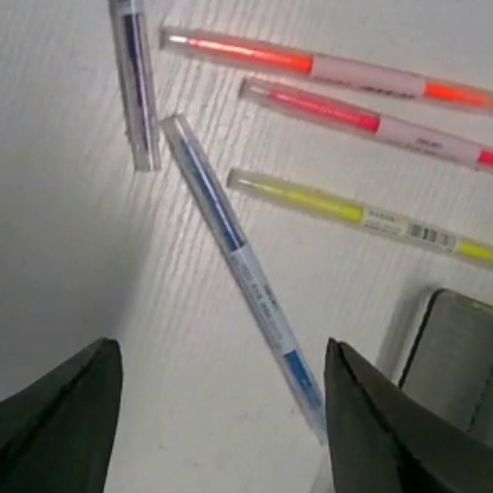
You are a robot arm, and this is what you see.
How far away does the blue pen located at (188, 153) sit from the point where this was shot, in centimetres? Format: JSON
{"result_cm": 23.9}
